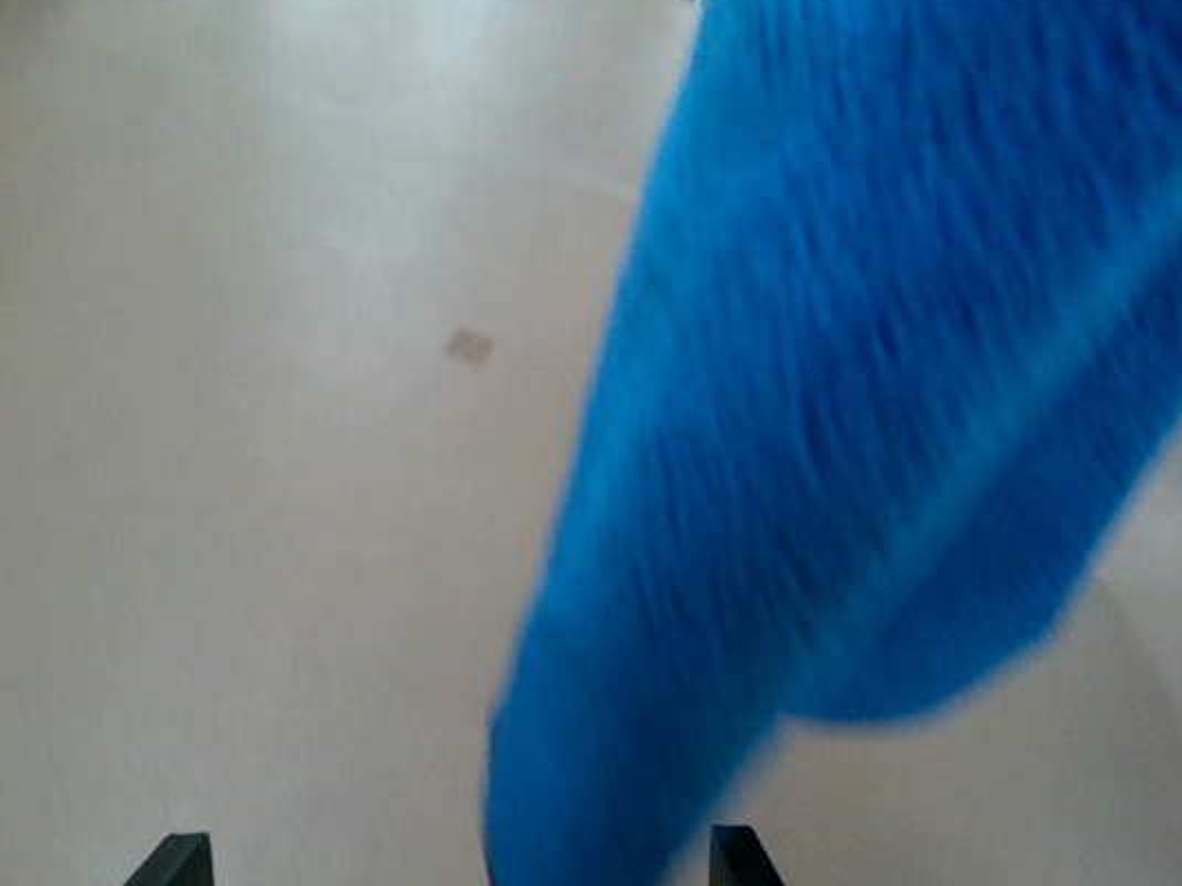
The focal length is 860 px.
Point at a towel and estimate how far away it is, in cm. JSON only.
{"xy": [867, 427], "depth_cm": 11.1}
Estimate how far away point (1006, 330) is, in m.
0.104
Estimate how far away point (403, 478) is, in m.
0.425
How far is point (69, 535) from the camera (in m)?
0.353
